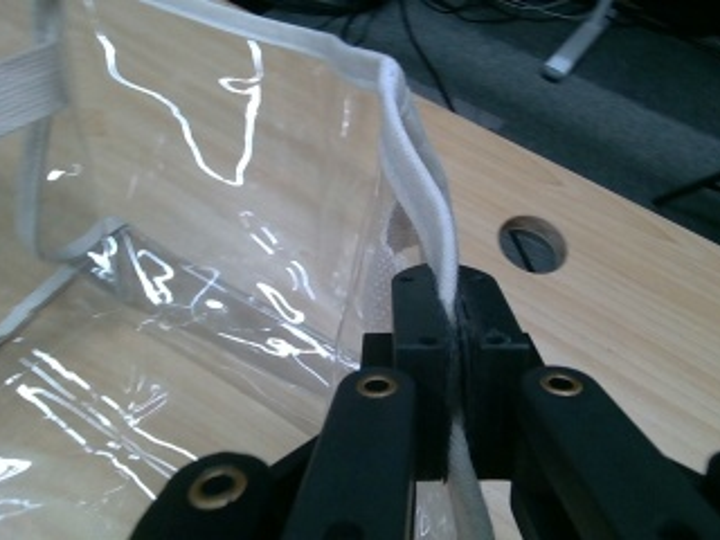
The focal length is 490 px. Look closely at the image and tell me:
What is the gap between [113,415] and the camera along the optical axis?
0.26 m

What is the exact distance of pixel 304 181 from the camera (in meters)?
0.35

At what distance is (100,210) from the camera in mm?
329

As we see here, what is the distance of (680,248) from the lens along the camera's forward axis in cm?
33.9

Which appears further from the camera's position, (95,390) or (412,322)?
(95,390)

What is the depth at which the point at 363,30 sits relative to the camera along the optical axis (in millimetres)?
1581

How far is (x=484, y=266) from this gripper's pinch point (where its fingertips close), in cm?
22.1

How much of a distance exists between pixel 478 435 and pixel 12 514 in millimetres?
249

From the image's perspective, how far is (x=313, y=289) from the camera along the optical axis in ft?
1.00

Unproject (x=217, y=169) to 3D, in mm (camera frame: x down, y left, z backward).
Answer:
(-70, 99, -352)

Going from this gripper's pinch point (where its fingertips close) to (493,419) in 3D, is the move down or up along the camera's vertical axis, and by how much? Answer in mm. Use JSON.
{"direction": "down", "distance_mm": 17}

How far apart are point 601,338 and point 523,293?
0.184 feet

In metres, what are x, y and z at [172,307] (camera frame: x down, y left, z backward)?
(0.022, 0.108, -0.293)

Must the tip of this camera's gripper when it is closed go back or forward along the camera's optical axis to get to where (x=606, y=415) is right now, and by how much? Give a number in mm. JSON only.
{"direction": "back", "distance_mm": 51}

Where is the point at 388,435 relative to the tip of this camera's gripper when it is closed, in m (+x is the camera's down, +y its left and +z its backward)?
(0.014, 0.015, 0.051)

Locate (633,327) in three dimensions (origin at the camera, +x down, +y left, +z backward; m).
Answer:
(0.037, -0.177, -0.303)

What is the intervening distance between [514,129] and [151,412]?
1340mm

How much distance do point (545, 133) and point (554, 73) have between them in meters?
0.27

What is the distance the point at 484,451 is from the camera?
7.8cm

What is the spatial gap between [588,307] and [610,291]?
2.3 cm

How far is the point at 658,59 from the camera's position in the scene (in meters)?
1.62

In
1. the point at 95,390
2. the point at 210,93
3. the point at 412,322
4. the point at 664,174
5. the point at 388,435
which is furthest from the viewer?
the point at 664,174

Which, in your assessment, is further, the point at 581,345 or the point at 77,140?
the point at 77,140

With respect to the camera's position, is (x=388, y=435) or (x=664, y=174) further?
(x=664, y=174)

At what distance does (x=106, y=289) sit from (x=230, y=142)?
0.14 meters

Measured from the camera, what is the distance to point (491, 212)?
0.35m

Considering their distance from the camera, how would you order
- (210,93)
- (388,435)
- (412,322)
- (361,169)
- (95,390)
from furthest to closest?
1. (210,93)
2. (361,169)
3. (95,390)
4. (412,322)
5. (388,435)
